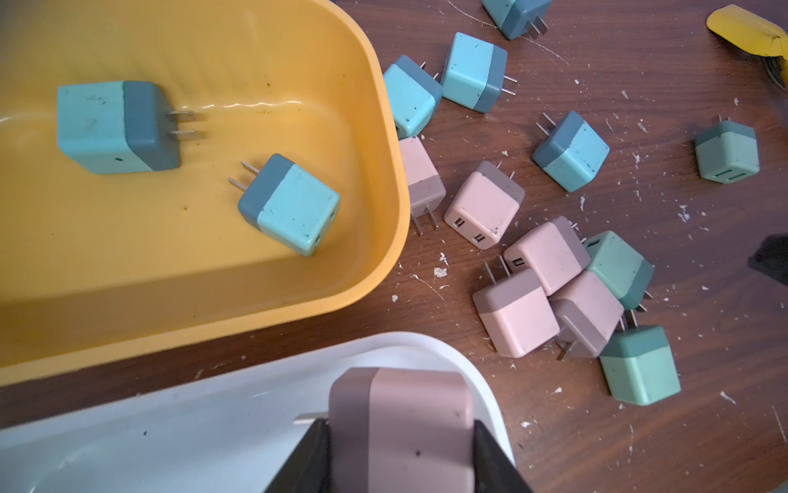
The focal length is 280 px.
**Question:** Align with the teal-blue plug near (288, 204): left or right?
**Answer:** In the photo, the teal-blue plug near (288, 204) is found to the left of the gripper.

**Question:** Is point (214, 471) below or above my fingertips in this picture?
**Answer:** Point (214, 471) appears below the fingertips in the picture.

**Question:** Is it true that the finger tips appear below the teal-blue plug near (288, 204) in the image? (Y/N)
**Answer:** Y.

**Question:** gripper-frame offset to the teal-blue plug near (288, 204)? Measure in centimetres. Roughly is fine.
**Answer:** In the tool frame, the offset from the fingertips to the teal-blue plug near (288, 204) is 6 cm left, 5 cm up and 9 cm forward.

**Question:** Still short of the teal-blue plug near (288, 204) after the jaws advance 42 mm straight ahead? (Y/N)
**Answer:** Y

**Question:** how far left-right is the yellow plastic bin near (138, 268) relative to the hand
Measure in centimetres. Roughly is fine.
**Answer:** The side offset from the fingertips to the yellow plastic bin near (138, 268) works out to 15 cm left.

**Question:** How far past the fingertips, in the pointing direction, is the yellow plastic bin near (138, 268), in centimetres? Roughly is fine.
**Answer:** The yellow plastic bin near (138, 268) lies ahead of the gripper tips, along the gripper axis, by 8 cm.

